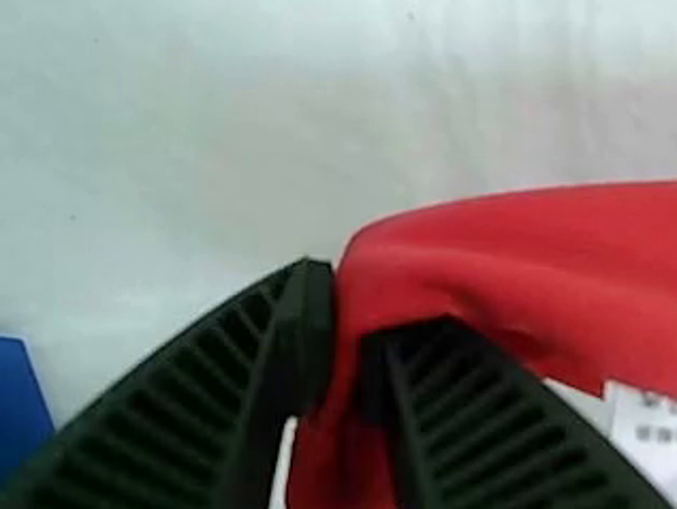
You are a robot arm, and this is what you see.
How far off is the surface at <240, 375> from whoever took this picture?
The surface at <240, 375> sits about 11.4 centimetres away.
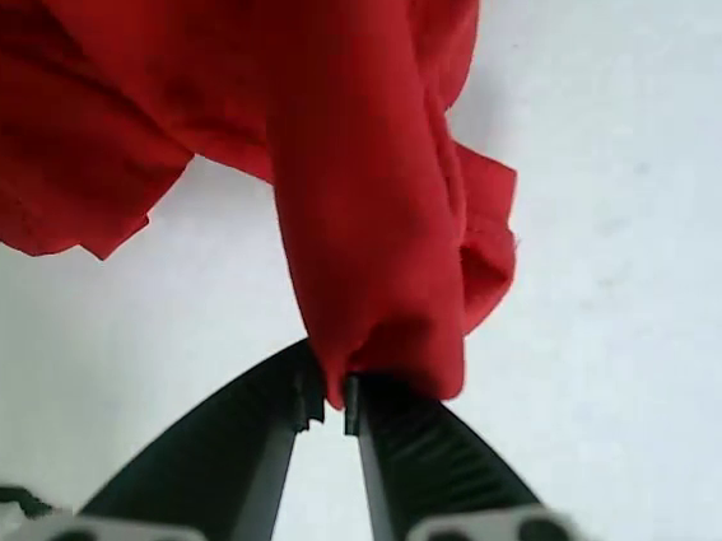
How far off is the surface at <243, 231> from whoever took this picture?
The surface at <243, 231> sits about 17.6 centimetres away.
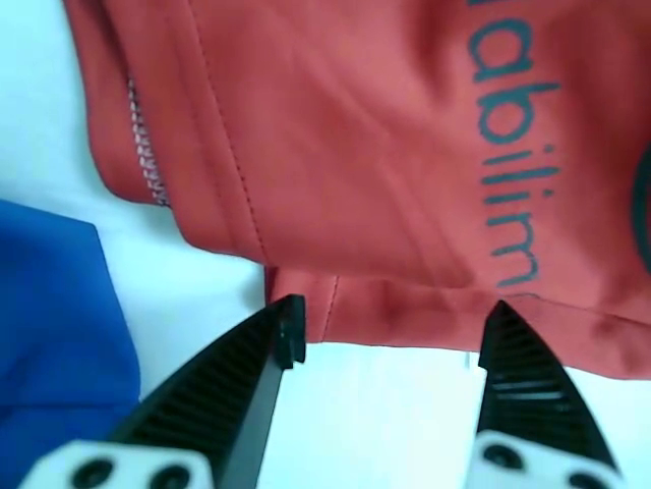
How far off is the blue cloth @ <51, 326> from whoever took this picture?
The blue cloth @ <51, 326> sits about 13.5 centimetres away.
